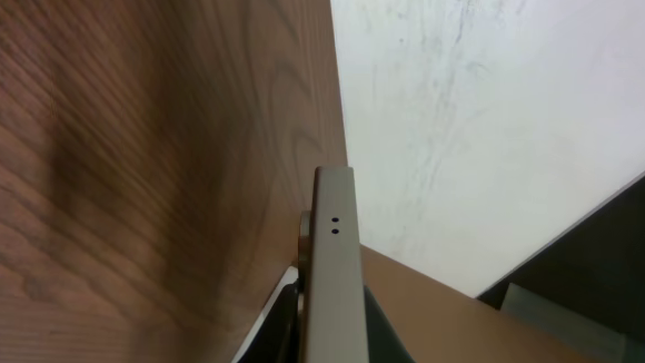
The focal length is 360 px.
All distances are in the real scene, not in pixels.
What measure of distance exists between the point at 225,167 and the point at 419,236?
0.578 meters

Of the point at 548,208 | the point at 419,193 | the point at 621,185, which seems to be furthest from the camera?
the point at 419,193

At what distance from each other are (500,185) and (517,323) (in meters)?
0.632

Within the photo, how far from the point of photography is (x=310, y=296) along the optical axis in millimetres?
73

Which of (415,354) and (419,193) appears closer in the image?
(419,193)

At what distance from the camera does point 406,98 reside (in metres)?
0.441

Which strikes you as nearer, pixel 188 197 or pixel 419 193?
pixel 188 197

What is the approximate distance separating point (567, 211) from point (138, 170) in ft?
1.615

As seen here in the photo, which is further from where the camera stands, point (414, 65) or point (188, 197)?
point (414, 65)

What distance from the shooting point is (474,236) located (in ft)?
2.182

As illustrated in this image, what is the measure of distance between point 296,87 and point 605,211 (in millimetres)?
396

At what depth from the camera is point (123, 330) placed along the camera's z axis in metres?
0.311

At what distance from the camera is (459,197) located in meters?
0.575

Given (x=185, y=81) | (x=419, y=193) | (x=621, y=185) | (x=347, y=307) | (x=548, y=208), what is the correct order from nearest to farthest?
(x=347, y=307), (x=185, y=81), (x=621, y=185), (x=548, y=208), (x=419, y=193)

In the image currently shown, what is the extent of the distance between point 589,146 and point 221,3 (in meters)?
0.367

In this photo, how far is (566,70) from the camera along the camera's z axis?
300 millimetres

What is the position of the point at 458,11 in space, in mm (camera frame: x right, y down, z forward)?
(119, -148, 307)

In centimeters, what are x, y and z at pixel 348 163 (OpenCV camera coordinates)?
(5.0, -3.5, 68.8)

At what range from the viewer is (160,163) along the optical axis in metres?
0.267

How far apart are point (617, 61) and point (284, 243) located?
1.517ft

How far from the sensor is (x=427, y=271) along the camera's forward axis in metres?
0.994

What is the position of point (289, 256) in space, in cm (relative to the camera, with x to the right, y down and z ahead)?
(-5.5, 12.8, 62.3)

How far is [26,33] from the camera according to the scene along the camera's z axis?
0.533 feet
